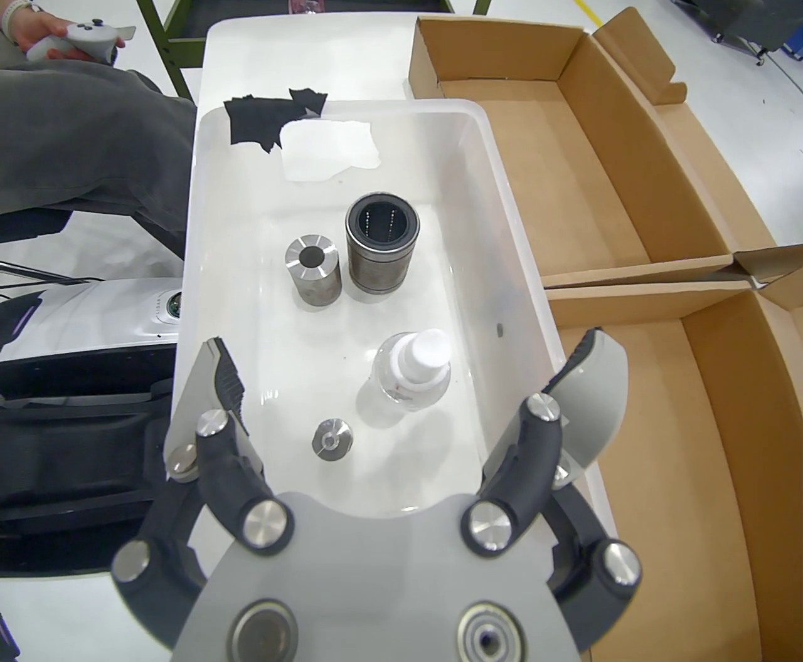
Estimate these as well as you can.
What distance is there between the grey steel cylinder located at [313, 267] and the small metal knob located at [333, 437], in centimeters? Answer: 11.5
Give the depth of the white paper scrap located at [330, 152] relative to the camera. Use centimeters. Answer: 23.2
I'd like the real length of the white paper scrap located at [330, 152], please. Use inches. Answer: 2.8
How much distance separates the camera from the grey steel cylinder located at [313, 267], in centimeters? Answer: 21.3
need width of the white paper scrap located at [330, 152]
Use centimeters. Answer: 4.4
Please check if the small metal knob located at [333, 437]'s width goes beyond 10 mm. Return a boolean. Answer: True
